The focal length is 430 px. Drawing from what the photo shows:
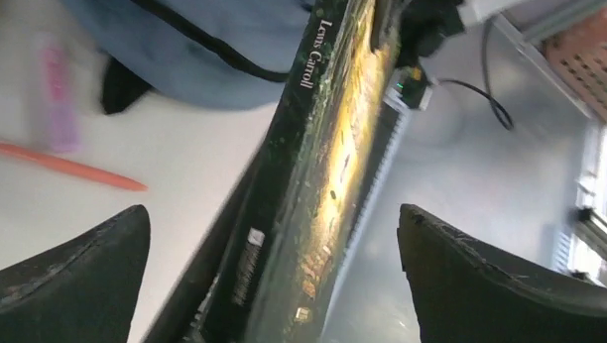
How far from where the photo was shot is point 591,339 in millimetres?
61

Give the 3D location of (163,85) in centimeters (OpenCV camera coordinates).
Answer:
(-13.5, -8.3, 40.0)

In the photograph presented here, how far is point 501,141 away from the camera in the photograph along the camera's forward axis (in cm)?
69.7

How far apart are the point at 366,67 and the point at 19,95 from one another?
0.33m

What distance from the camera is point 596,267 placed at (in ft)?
2.38

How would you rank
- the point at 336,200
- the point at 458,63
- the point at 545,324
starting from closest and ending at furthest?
the point at 545,324, the point at 336,200, the point at 458,63

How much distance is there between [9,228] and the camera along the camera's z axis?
33.8 centimetres

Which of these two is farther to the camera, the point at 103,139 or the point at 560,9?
the point at 560,9

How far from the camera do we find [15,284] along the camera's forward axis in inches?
3.10

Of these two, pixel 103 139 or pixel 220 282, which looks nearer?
pixel 220 282

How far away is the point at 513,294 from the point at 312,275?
0.359 ft

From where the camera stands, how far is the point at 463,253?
3.99 inches

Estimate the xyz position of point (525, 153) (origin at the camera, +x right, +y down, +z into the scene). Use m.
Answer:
(0.364, -0.031, 0.721)

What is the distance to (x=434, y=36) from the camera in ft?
1.59

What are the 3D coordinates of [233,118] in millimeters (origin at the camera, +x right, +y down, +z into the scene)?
(-78, -59, 466)

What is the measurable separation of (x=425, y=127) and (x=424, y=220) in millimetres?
515

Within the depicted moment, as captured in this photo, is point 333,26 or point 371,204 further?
point 371,204

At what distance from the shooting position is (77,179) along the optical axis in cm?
37.2

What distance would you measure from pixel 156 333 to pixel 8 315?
0.34 m

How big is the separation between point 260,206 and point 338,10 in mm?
77

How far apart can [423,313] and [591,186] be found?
80.5cm

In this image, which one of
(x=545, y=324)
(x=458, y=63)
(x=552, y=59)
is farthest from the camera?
(x=552, y=59)

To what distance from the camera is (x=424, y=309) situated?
127mm
